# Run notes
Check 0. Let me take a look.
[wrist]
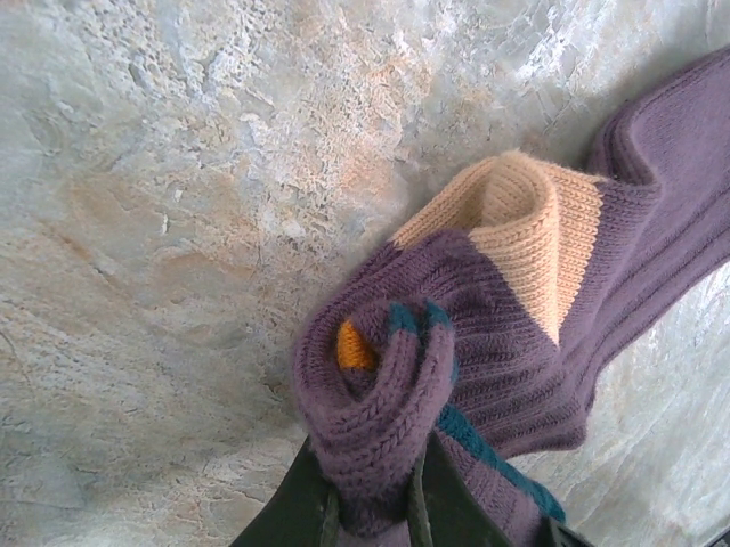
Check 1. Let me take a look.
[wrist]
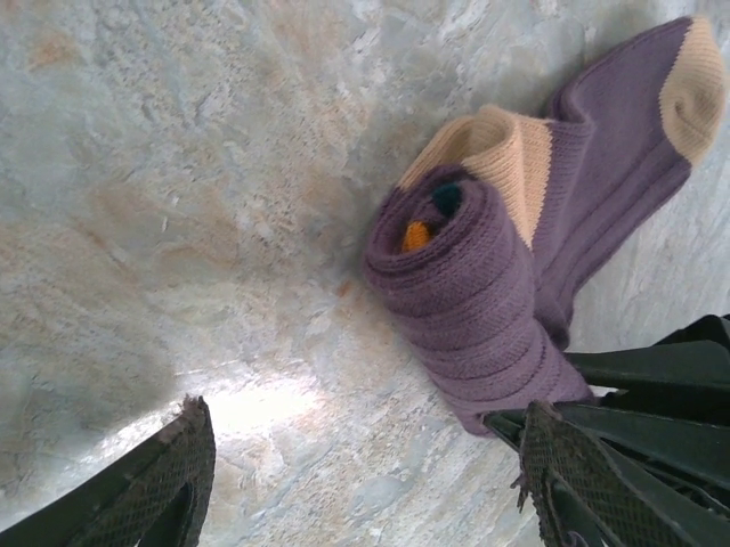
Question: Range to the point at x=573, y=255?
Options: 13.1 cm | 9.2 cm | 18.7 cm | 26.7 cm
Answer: 18.7 cm

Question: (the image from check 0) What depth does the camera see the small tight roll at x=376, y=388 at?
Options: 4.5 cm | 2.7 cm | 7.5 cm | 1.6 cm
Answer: 7.5 cm

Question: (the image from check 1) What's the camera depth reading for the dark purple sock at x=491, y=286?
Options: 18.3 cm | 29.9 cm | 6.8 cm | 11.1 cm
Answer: 11.1 cm

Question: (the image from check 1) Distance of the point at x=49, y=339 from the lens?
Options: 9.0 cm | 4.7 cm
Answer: 9.0 cm

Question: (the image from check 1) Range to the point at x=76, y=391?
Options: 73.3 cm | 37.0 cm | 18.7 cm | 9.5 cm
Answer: 9.5 cm

